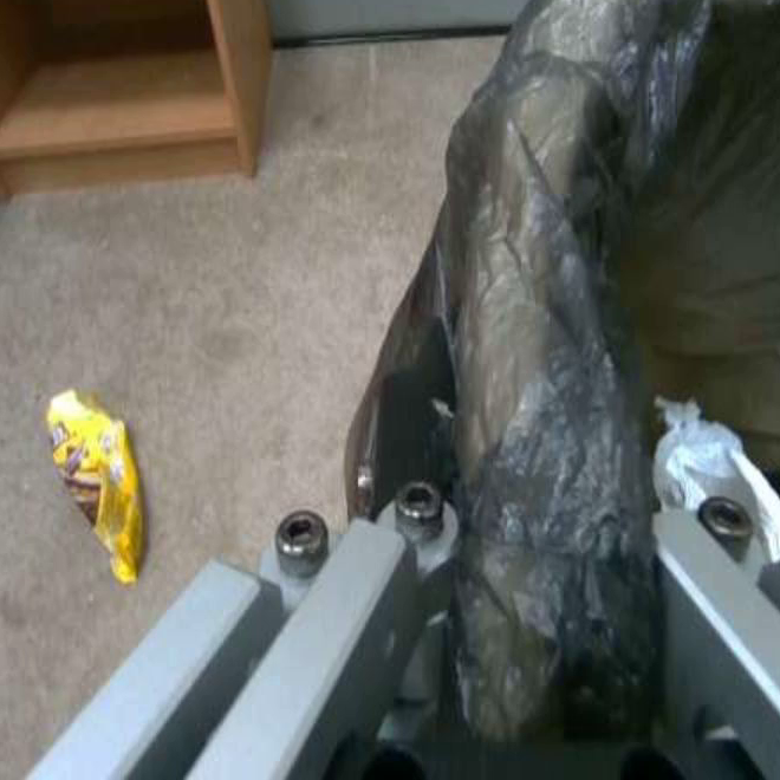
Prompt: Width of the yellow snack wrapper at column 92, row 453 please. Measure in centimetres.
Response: Around 7.2 centimetres

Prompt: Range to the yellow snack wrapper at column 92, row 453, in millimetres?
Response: Around 618 millimetres

